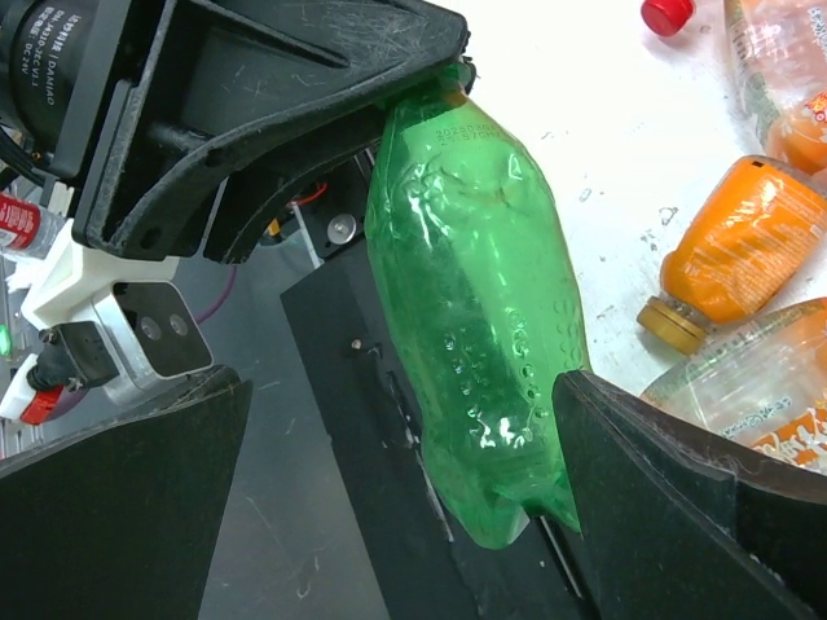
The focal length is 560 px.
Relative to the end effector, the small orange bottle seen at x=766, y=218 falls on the right.
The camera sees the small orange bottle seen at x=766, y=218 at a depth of 30 centimeters.
